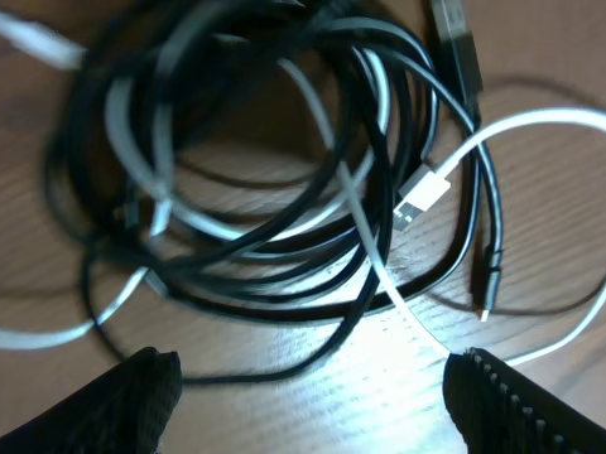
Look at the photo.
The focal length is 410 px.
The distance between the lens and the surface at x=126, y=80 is 13.0 centimeters.
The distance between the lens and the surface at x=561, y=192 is 16.1 centimeters.
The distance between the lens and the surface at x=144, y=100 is 13.3 centimeters.
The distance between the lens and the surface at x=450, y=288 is 16.9 centimeters.
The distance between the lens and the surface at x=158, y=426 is 9.5 centimeters.
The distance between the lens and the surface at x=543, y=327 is 17.8 centimeters.
